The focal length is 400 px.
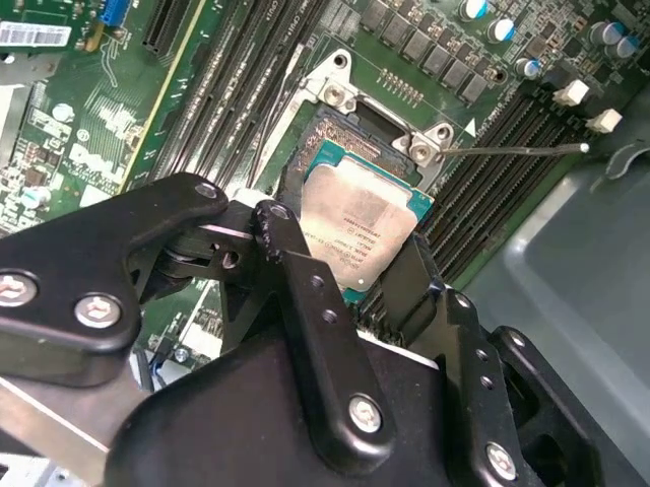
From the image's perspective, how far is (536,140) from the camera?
0.183 m

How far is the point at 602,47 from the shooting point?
17.0 centimetres

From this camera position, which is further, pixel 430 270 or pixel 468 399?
pixel 430 270

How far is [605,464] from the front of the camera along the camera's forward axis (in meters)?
0.083

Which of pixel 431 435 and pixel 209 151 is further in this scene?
pixel 209 151

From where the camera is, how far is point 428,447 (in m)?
0.070

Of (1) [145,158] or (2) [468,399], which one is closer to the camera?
(2) [468,399]

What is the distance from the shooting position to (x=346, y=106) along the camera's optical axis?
0.581 feet

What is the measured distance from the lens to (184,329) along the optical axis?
9.09 inches

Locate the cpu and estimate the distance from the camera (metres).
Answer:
(368, 224), 0.143 metres

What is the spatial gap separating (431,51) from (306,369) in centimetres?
14.9

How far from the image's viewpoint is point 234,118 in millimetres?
179

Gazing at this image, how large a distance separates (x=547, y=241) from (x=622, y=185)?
3.8 cm

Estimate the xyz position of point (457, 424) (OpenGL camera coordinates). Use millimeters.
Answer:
(25, -34, -73)

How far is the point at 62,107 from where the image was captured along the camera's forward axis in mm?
177

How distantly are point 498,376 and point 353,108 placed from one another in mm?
129

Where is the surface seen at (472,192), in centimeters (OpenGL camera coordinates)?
(7.2, 2.4, -19.4)
